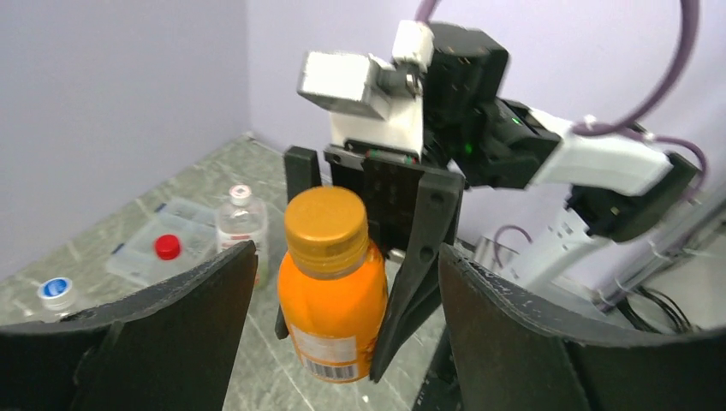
> Assuming the camera doesn't move, which way should the red cap near (x=167, y=246) be pushed sideways so it sits in the horizontal centre of the image?
Right.
> Hey, the gripper's getting a bit close to the white-labelled bottle near (x=64, y=301) — which way should it scoot sideways to back off?
Right.
